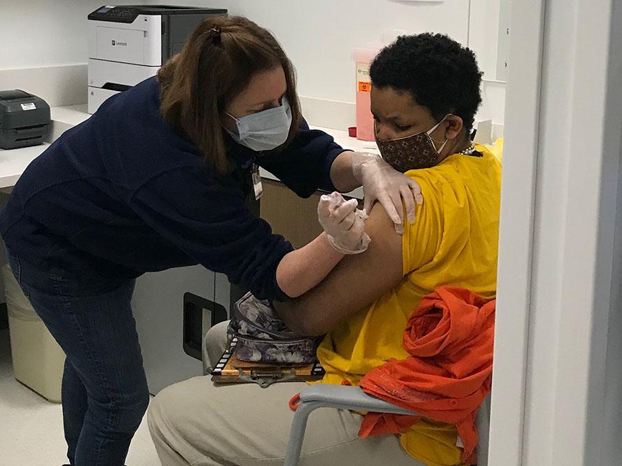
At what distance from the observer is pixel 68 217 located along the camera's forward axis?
1.65 metres

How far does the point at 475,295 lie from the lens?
1414 mm

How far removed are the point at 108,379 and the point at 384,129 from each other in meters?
0.80

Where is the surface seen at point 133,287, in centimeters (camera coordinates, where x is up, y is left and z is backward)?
(-13, 41, -193)

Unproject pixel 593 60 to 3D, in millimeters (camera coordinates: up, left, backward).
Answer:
(81, -132, -402)

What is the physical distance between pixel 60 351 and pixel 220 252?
1.55 meters

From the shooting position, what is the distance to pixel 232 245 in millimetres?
1476

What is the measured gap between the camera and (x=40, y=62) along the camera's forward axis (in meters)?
3.36

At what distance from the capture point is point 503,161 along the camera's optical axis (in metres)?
0.44

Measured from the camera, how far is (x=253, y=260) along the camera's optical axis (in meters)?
1.50

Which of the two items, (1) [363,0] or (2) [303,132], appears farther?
(1) [363,0]

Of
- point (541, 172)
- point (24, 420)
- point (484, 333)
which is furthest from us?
point (24, 420)

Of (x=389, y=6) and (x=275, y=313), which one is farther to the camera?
(x=389, y=6)

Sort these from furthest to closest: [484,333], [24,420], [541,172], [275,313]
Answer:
[24,420] > [275,313] > [484,333] > [541,172]

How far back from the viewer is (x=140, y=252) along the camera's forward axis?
1693 millimetres

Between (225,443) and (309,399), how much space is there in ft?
0.84

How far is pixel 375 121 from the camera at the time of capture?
157 centimetres

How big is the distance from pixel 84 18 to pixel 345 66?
123 cm

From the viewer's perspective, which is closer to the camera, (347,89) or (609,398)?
(609,398)

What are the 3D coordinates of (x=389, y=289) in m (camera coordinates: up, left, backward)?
(-0.10, -0.14, -1.49)

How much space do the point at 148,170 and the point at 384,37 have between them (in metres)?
1.55

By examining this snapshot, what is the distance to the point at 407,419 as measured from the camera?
146cm

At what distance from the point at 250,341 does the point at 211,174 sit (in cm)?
34
